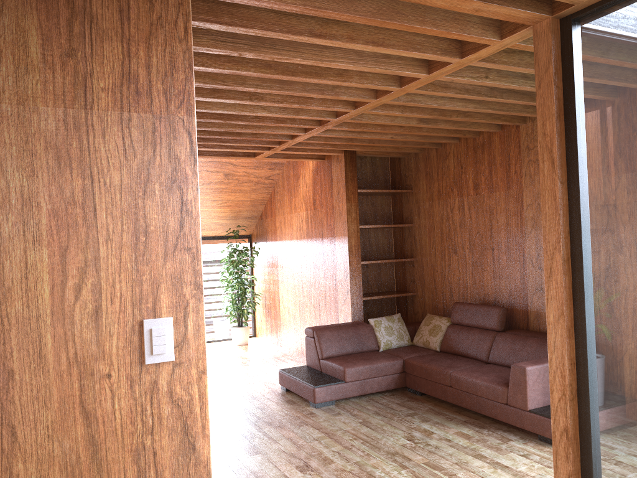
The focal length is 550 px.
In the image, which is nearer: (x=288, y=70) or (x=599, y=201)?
(x=599, y=201)

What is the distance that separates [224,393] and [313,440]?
63.2 inches

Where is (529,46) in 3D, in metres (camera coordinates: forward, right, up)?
(2.74, 1.00, 0.97)

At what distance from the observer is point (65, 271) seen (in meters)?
1.47

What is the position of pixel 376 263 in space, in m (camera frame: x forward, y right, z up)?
(6.35, 0.56, -0.25)

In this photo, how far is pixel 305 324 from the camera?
266 inches

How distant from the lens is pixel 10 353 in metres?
1.41

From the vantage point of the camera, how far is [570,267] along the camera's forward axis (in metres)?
2.40

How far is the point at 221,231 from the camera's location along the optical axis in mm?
8061

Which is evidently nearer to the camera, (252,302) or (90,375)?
(90,375)

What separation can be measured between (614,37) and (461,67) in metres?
0.92

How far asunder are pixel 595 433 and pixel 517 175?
9.21 feet

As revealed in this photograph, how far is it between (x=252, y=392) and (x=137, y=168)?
13.1ft

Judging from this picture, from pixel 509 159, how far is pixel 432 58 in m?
2.24

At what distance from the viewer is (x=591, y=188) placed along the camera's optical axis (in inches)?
91.7

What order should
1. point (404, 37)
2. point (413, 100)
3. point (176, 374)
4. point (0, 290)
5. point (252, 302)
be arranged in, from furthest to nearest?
point (252, 302) > point (413, 100) > point (404, 37) > point (176, 374) > point (0, 290)

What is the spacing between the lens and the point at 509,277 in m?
4.87

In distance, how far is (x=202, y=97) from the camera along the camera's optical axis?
339cm

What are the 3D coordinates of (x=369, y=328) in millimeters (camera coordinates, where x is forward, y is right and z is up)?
(5406, 408, -850)

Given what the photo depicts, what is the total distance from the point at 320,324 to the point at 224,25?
14.7ft

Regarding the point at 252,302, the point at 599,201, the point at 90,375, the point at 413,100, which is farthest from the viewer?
the point at 252,302

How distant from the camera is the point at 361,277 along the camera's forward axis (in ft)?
18.9

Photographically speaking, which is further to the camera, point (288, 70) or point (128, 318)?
point (288, 70)
